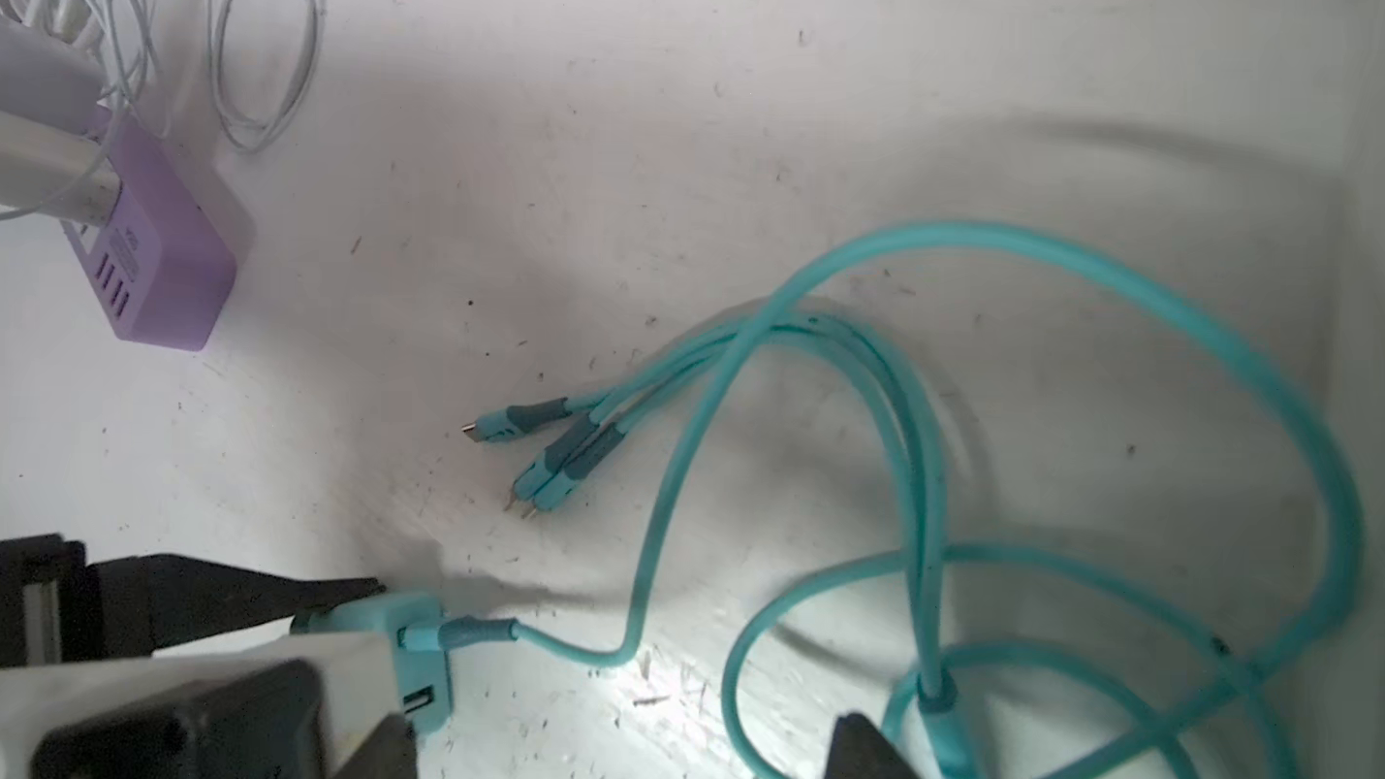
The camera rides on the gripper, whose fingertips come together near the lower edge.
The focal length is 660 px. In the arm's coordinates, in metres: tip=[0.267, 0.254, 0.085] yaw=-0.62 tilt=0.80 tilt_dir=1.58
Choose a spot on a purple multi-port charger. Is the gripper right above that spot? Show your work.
Purple multi-port charger: pixel (162, 265)
Where the gripper would land: (779, 640)
Offset right in the picture ≈ -0.251 m
Offset up in the picture ≈ 0.121 m
Picture right, in the arm's axes = (cos(yaw), sin(yaw)) = (cos(-0.62), sin(-0.62)) = (0.814, -0.581)
Picture up, in the arm's axes = (-sin(yaw), cos(yaw)) = (0.581, 0.814)
Move = offset right × picture right + offset up × picture up = -0.251 × (0.814, -0.581) + 0.121 × (0.581, 0.814) = (-0.134, 0.244) m
Target = tip + move = (0.267, 0.254) + (-0.134, 0.244) = (0.133, 0.498) m
Distance to move = √((-0.134)² + 0.244²) = 0.278 m
Lined up (within 0.02 m)? 0.278 ≥ 0.02, so no
